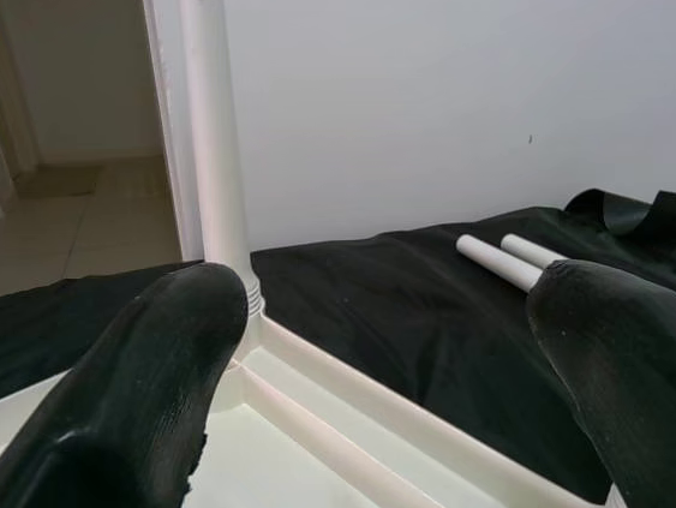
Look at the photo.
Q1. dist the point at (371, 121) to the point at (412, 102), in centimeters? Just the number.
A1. 6.2

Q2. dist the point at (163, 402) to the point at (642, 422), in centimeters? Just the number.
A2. 6.7

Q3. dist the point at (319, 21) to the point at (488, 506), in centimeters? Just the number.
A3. 51.8

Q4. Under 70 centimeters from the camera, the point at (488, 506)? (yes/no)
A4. yes

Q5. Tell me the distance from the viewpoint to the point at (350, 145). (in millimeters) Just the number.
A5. 625

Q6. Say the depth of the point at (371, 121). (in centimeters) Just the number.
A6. 62.6

